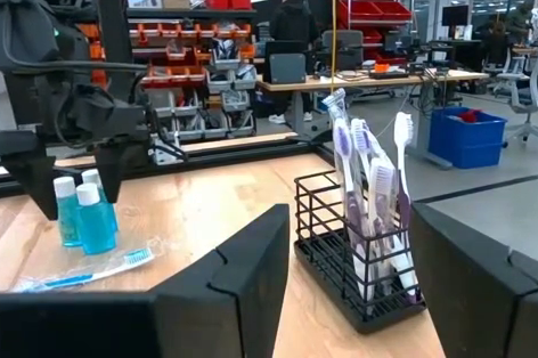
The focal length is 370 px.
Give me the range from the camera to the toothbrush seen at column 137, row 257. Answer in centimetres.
Approx. 44.3 cm

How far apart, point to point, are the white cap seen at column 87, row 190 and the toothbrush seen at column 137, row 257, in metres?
Approx. 0.099 m

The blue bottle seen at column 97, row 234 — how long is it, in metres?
Approx. 0.090 m

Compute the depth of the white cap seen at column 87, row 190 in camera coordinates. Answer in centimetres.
Approx. 43.4 cm

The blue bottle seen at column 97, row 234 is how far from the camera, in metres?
Approx. 0.451 m

